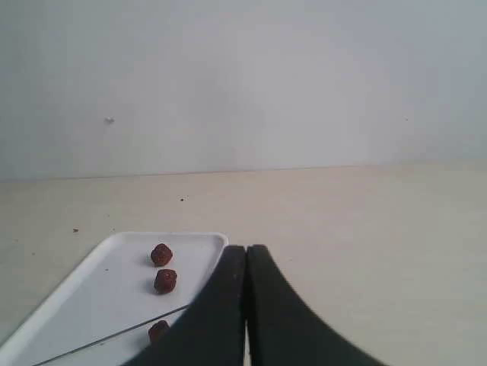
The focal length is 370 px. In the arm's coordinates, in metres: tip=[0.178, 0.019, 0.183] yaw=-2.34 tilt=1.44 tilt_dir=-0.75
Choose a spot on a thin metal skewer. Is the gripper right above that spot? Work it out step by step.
Thin metal skewer: at (115, 334)
Where the gripper would land: below the image
Offset right in the image ≈ -0.158 m
Offset up in the image ≈ 0.167 m
Image right, in the arm's axes = (cos(yaw), sin(yaw)) = (cos(-2.34), sin(-2.34)) = (-0.696, -0.718)
Image up, in the arm's axes = (-sin(yaw), cos(yaw)) = (0.718, -0.696)
Move = offset right × image right + offset up × image up = -0.158 × (-0.696, -0.718) + 0.167 × (0.718, -0.696) = (0.230, -0.003) m
Goal = tip + move = (0.178, 0.019) + (0.230, -0.003) = (0.408, 0.016) m
Length of the move = √(0.230² + (-0.003)²) = 0.230 m
Lined up (within 0.02 m)? 0.230 ≥ 0.02, so no
